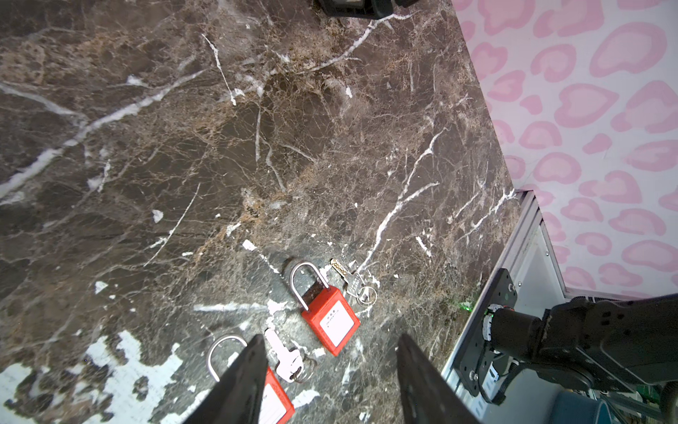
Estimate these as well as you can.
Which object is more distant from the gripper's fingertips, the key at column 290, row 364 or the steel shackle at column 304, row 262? the key
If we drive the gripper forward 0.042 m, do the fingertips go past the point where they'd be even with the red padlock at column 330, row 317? no
